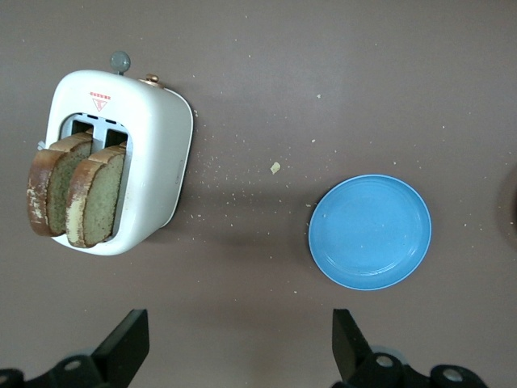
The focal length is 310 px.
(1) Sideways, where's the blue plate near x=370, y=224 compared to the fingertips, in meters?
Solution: 0.192 meters to the right
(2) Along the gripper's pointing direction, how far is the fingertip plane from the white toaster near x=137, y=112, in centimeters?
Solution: 19.9 centimeters
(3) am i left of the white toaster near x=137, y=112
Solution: no
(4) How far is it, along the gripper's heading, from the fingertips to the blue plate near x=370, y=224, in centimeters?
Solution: 35.8 centimeters
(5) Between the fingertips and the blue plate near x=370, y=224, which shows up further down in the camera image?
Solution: the fingertips
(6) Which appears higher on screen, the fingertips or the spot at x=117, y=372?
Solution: the fingertips
